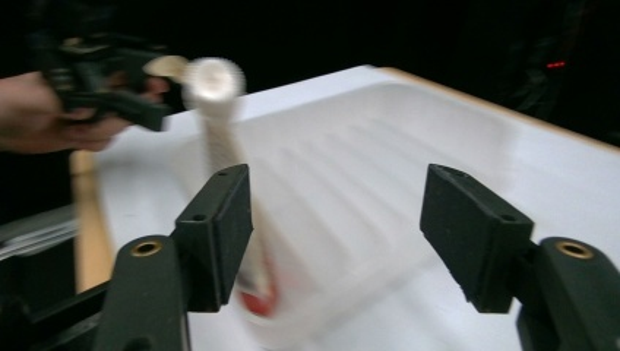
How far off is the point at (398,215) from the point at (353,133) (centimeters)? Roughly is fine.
approx. 10cm
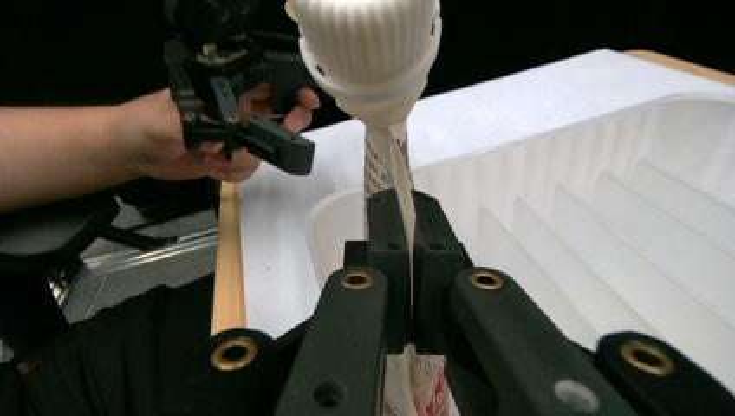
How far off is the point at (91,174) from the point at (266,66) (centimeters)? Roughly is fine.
approx. 17cm
